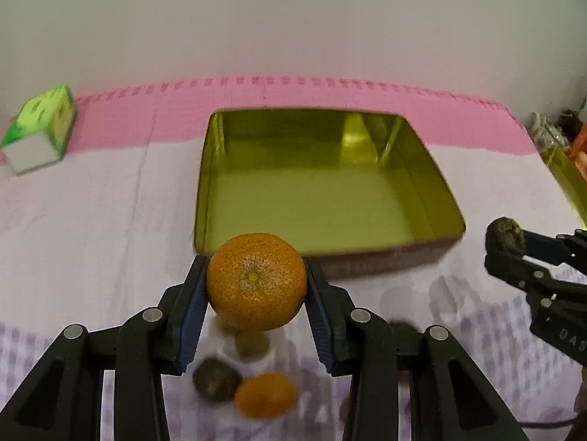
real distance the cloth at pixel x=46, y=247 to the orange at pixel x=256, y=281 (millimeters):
266
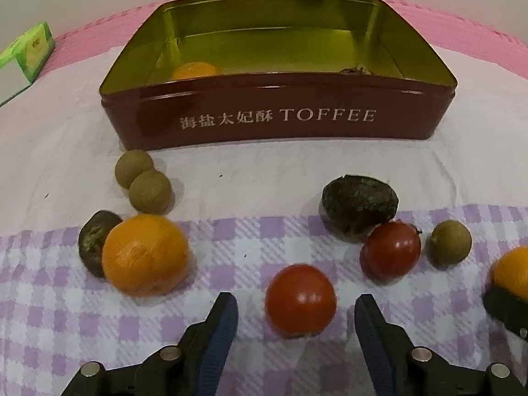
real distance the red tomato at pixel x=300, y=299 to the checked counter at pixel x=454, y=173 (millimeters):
146
